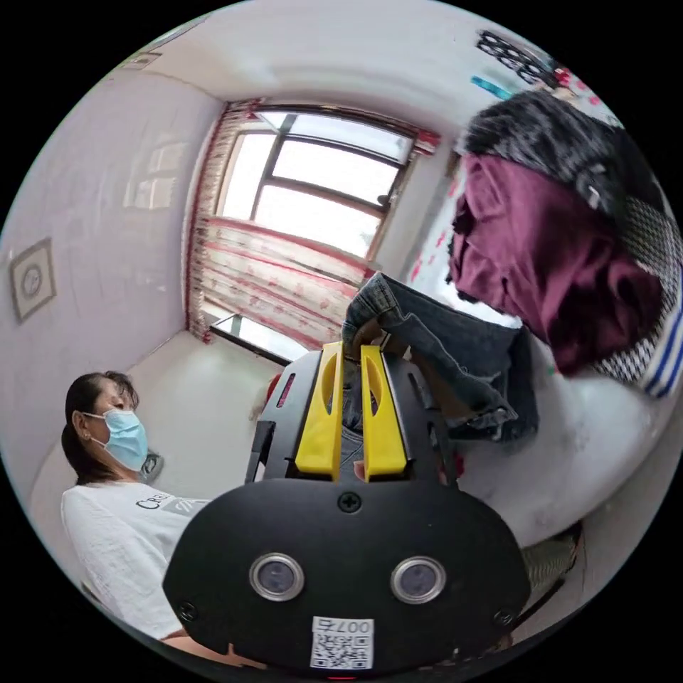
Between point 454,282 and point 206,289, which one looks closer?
point 454,282

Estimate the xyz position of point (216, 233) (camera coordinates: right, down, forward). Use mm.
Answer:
(-1928, -1783, 2429)

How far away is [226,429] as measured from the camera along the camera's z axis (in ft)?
7.917

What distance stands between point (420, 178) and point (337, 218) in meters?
1.196

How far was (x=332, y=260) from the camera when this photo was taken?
2409mm

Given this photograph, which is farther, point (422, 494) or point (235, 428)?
point (235, 428)

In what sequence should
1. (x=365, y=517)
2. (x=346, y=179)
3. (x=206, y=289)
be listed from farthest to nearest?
(x=206, y=289) > (x=346, y=179) > (x=365, y=517)

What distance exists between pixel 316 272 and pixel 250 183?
194.2cm

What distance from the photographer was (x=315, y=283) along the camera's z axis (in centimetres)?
260.2

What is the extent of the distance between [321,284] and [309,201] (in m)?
1.199

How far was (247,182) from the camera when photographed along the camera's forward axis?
7.506 ft

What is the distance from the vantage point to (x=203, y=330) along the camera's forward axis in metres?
3.263

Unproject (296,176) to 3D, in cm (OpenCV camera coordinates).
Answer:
(-63.0, -241.2, 213.9)

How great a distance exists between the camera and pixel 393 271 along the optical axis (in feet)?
7.822

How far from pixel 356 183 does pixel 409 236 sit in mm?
1007

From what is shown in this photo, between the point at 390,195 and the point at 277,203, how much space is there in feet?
5.193

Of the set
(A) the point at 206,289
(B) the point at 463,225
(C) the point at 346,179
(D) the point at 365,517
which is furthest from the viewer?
(A) the point at 206,289

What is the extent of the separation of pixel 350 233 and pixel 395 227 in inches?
24.61

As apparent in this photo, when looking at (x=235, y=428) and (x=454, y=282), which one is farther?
(x=235, y=428)

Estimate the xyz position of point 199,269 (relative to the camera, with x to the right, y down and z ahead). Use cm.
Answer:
(-241.0, -133.3, 273.9)

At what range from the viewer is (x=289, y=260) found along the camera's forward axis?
8.201 feet

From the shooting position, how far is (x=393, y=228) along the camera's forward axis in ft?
6.969

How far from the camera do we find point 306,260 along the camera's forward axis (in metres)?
2.460
